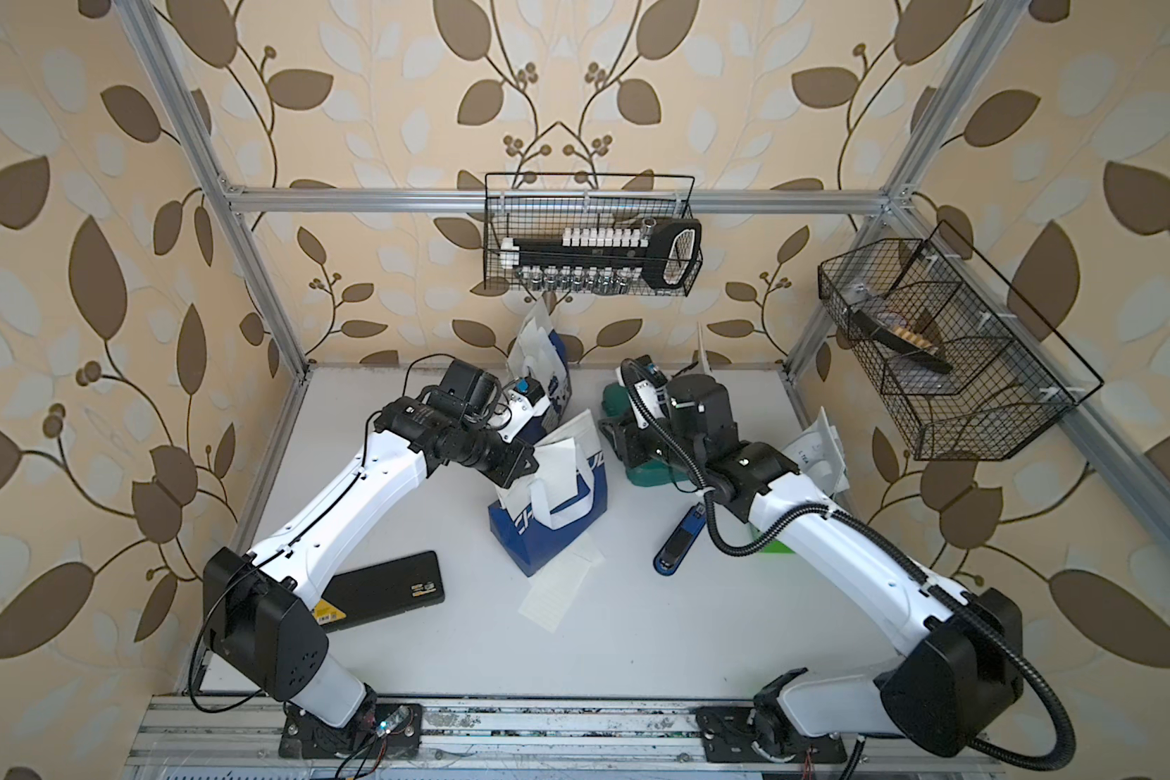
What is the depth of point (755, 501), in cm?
54.4
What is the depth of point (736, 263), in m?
1.047
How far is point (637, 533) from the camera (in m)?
0.951
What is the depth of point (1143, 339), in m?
0.570
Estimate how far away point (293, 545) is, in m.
0.453
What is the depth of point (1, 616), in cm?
55.5
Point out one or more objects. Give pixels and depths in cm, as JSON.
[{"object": "large blue white tote bag", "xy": [537, 348], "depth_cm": 100.8}, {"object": "blue stapler", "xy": [686, 532], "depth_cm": 92.2}, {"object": "dark brush in basket", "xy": [903, 341], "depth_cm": 75.9}, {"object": "black socket tool set", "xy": [659, 252], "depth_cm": 85.3}, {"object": "pale yellow receipt sheet", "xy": [549, 590], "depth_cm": 89.6}]
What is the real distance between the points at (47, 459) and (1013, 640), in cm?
98.4
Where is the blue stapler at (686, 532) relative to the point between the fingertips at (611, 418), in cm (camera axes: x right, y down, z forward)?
15.5, 20.3, 11.7
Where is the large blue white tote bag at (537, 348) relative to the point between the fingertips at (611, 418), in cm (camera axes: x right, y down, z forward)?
-10.6, -13.6, 20.3
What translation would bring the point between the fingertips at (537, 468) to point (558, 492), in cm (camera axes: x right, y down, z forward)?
3.3, 3.6, 0.8
